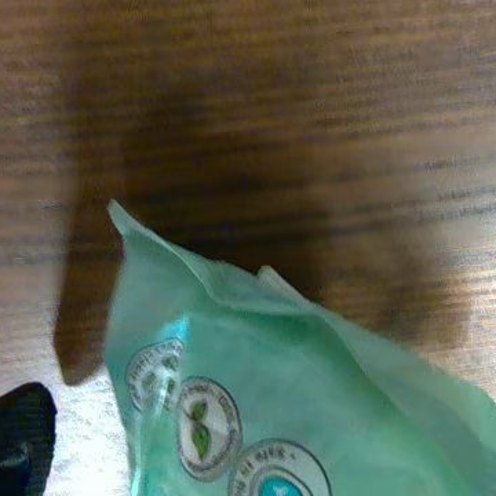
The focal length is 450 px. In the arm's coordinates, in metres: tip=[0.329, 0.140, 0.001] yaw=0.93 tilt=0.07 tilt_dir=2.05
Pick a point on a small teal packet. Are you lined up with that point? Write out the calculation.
Small teal packet: pixel (280, 405)
Going straight down, the gripper lands at: (298, 370)
Error right in the image: about -0.003 m
Error up in the image: about 0.019 m, after correcting for the viewing angle (in raw pixels, the point is below the landing spot)
Image right, in the arm's axes = (cos(yaw), sin(yaw)) = (cos(0.93), sin(0.93)) = (0.598, 0.802)
Image up, in the arm's axes = (-sin(yaw), cos(yaw)) = (-0.802, 0.598)
Move = error right * image right + error up * image up = -0.003 * (0.598, 0.802) + 0.019 * (-0.802, 0.598) = (-0.017, 0.009) m
Target = tip + move = (0.329, 0.140) + (-0.017, 0.009) = (0.312, 0.149) m
Distance to move = sqrt((-0.017)^2 + 0.009^2) = 0.019 m
Lined up (within 0.02 m)? 0.019 < 0.02, so yes
